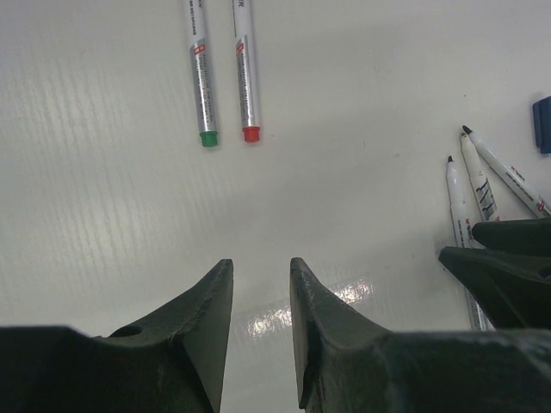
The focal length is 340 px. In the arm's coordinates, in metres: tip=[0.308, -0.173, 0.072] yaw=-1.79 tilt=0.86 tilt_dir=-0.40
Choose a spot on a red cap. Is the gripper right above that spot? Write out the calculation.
Red cap: pixel (251, 132)
Where the gripper would land: (247, 251)
Offset right in the picture ≈ 0.001 m
Offset up in the picture ≈ 0.069 m
Picture right, in the arm's axes = (cos(yaw), sin(yaw)) = (cos(-1.79), sin(-1.79)) = (-0.217, -0.976)
Picture up, in the arm's axes = (-sin(yaw), cos(yaw)) = (0.976, -0.217)
Move = offset right * picture right + offset up * picture up = 0.001 * (-0.217, -0.976) + 0.069 * (0.976, -0.217) = (0.067, -0.016) m
Goal = tip + move = (0.308, -0.173) + (0.067, -0.016) = (0.375, -0.189) m
Distance to move = sqrt(0.067^2 + (-0.016)^2) = 0.069 m
Lined up (within 0.02 m)? 0.069 >= 0.02, so no
